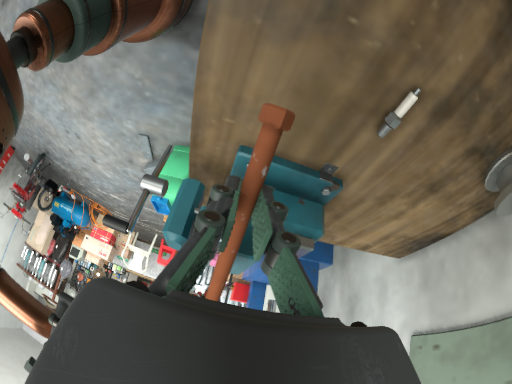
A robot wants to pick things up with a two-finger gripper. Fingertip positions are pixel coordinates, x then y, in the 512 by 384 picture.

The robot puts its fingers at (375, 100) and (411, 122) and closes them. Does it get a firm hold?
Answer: Yes

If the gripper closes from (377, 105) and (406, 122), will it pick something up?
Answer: Yes

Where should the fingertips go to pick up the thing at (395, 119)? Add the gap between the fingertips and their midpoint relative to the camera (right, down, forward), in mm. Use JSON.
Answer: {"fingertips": [[384, 103], [407, 116]], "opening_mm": 37, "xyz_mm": [161, -94, 195]}

